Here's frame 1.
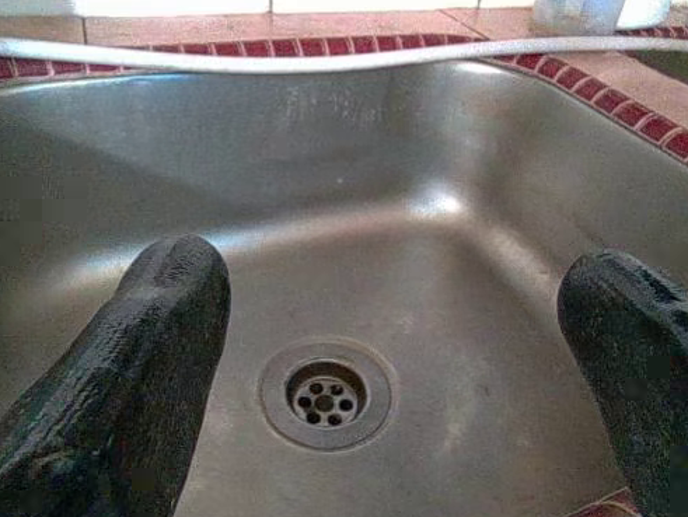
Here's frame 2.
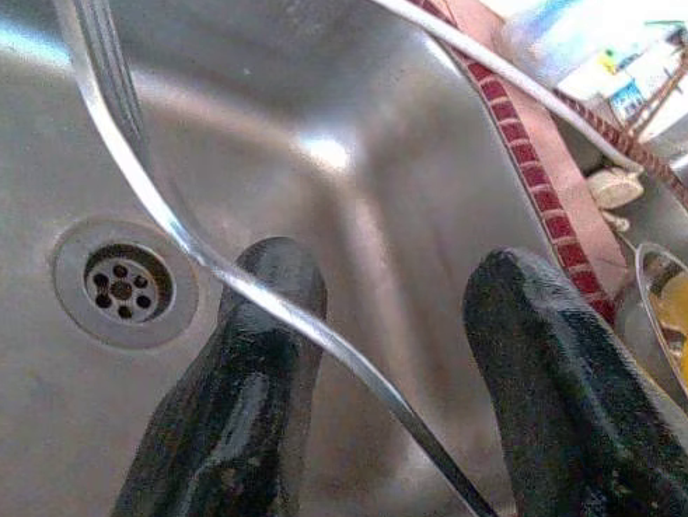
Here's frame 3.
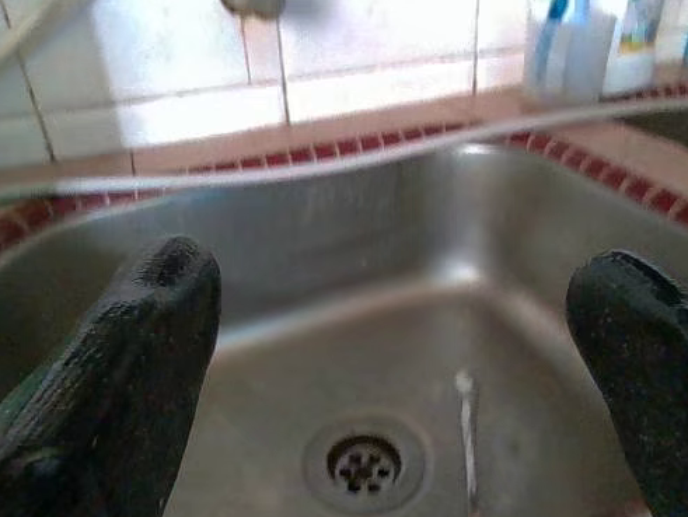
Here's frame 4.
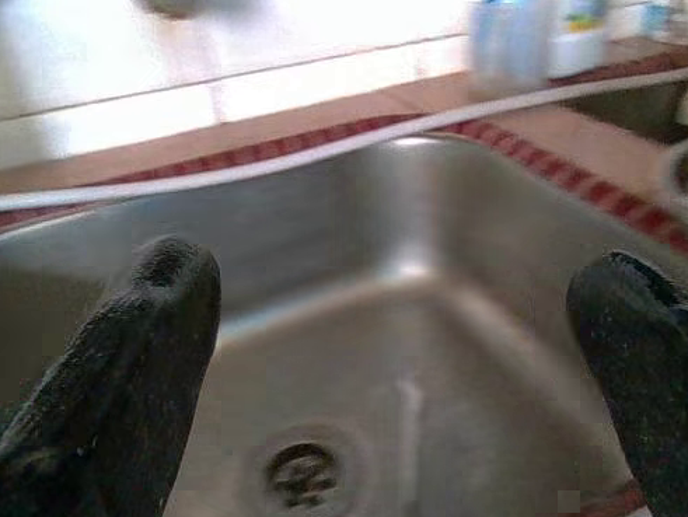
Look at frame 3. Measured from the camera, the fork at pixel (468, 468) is 363 mm away.
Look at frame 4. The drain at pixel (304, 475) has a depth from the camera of 363 mm.
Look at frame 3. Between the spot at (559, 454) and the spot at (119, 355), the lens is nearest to the spot at (119, 355).
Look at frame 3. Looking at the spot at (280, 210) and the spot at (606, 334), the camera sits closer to the spot at (606, 334).
